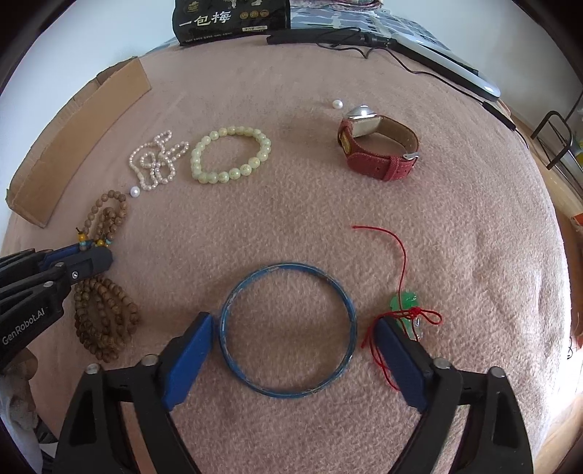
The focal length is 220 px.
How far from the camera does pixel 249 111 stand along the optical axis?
0.17 meters

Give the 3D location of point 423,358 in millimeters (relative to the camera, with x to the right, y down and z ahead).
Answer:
(51, 41, 70)

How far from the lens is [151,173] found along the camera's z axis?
0.476 ft

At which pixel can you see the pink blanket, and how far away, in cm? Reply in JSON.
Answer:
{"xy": [291, 226], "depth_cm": 12.7}

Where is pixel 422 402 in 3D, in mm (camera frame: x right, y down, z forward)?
(45, 52, 56)

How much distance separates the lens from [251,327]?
0.358 ft

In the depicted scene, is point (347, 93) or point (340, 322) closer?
point (340, 322)

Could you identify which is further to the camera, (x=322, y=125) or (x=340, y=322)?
(x=322, y=125)

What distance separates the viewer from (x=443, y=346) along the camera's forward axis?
0.10 m

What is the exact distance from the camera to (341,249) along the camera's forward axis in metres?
0.12

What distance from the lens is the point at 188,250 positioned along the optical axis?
124 millimetres

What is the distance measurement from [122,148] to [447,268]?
0.30 metres

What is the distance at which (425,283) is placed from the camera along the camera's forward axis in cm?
11.4

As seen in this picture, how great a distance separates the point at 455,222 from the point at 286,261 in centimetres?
12.0

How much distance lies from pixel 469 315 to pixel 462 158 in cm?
14.0

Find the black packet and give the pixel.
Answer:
(233, 20)

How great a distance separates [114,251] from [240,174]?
108 mm

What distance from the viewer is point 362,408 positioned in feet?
0.30
